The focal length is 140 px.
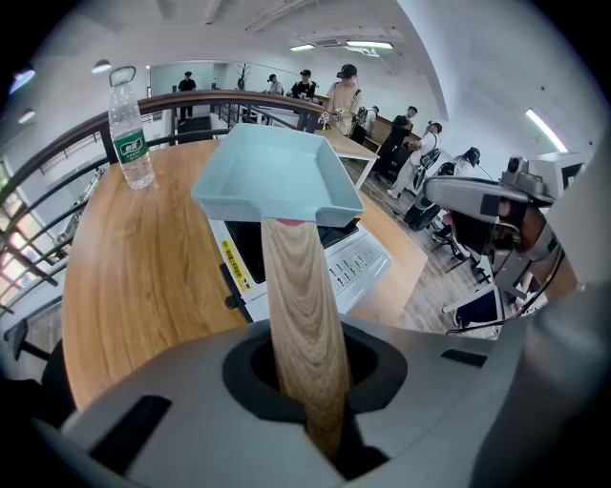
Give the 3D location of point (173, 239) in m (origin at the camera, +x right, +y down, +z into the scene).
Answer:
(-0.266, -0.005, 0.232)

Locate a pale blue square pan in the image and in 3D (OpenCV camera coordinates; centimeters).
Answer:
(271, 175), at (-4.5, -8.9, 17.9)

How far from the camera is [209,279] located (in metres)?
0.215

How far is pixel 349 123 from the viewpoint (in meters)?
1.584

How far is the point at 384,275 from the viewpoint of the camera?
0.328 meters

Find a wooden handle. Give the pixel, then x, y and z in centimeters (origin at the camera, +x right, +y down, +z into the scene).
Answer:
(300, 314), at (-0.3, 3.7, 7.0)

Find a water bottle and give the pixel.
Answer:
[129, 125]

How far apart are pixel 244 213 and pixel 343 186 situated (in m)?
0.112

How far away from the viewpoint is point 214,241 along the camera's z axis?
0.850 feet

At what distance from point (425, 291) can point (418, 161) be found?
7.440 ft

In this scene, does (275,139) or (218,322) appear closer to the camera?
(218,322)

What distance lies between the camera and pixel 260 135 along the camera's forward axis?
19.9 centimetres

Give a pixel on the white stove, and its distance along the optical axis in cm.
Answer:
(359, 263), 21.7 cm

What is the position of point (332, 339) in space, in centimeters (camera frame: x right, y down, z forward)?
(1.5, 5.4, 7.0)

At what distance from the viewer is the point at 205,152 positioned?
455 mm

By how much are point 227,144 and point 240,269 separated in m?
0.163

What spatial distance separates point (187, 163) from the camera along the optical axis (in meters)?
0.389

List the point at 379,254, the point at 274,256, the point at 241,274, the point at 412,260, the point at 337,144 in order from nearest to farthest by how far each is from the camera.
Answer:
the point at 274,256
the point at 241,274
the point at 379,254
the point at 412,260
the point at 337,144

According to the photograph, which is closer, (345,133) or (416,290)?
(416,290)

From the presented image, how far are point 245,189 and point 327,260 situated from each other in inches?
5.64

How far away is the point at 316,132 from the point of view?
4.134 ft
